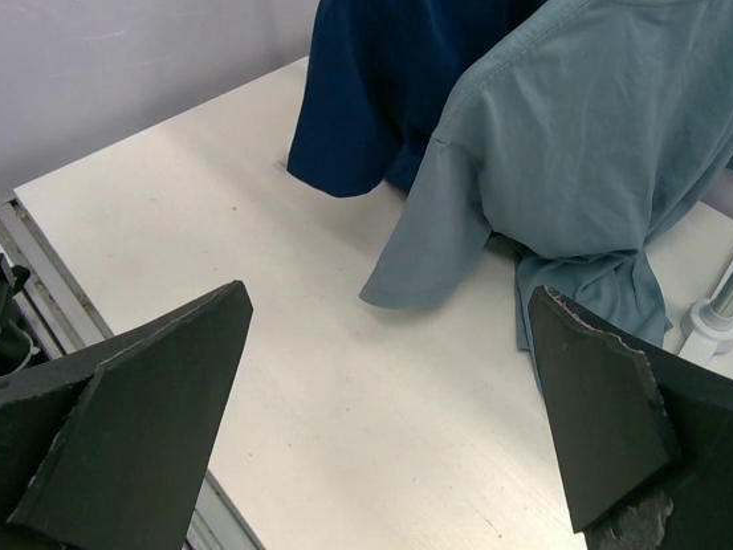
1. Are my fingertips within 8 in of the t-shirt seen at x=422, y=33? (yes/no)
No.
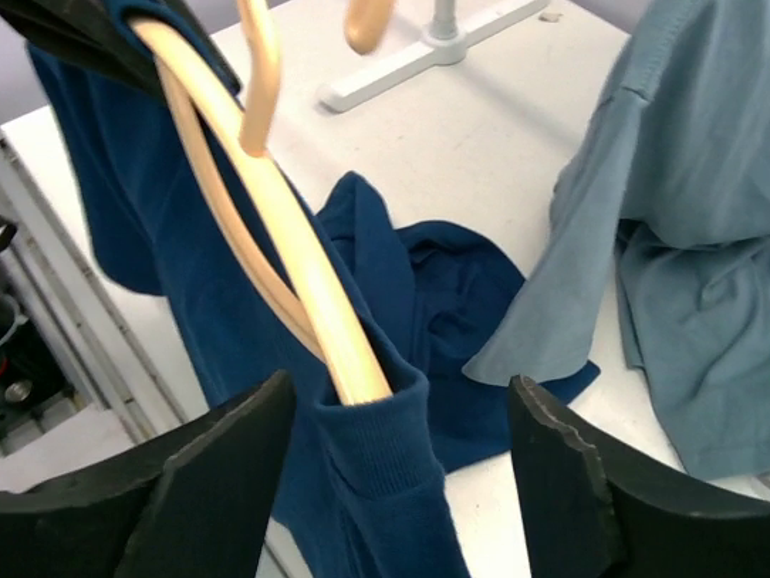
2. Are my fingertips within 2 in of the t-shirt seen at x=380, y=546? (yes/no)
Yes.
